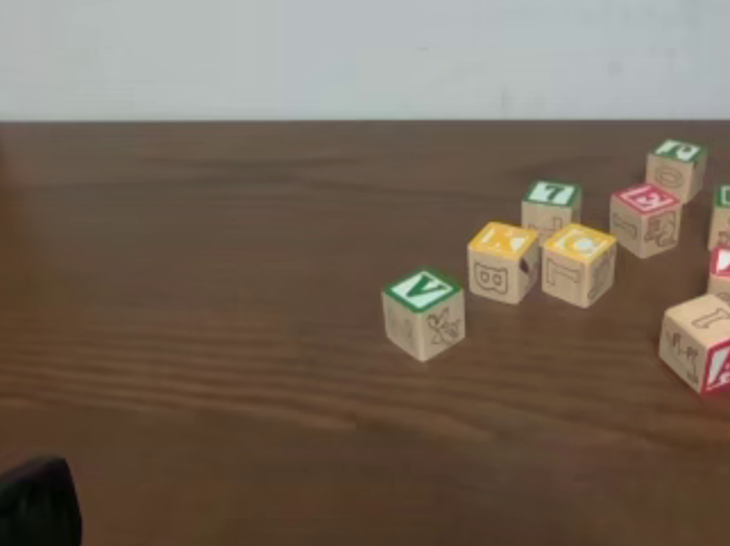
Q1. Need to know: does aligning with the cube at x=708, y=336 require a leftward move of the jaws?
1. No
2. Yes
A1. 1.

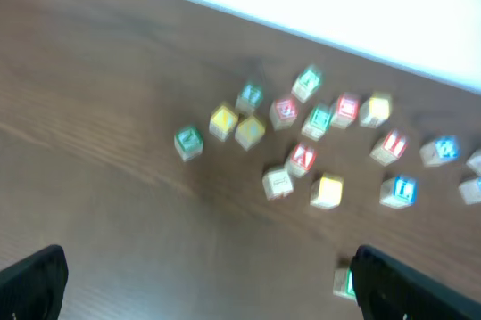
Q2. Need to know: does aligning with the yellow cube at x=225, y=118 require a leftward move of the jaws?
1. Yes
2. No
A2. 2.

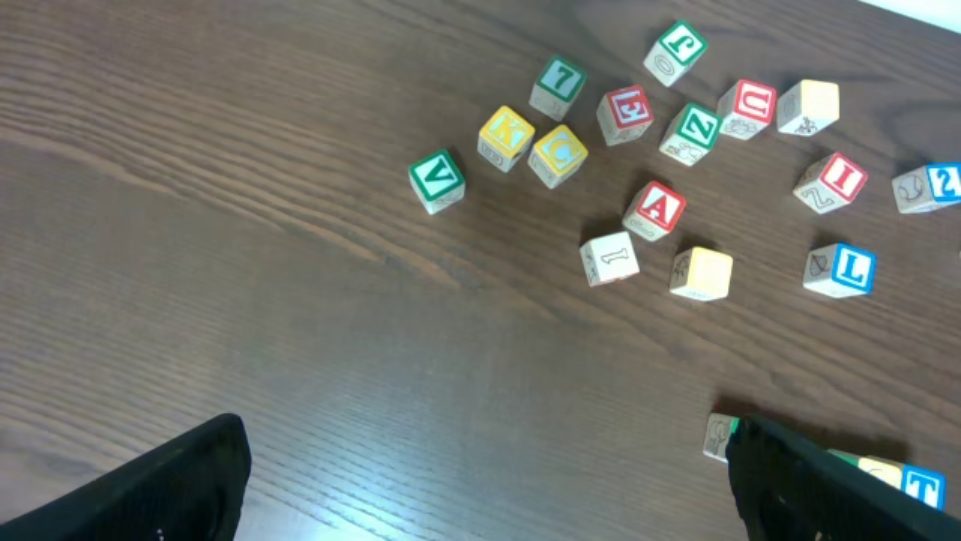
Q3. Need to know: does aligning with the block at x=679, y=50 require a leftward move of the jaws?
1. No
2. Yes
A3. 1.

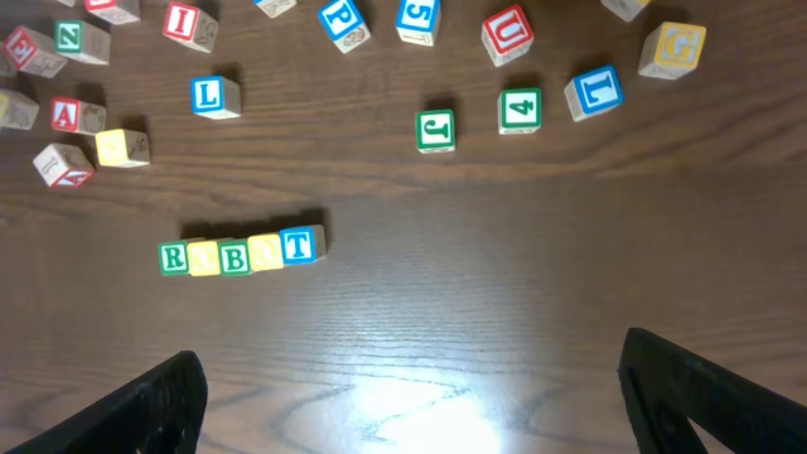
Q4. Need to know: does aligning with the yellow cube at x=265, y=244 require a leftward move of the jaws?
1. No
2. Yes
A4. 2.

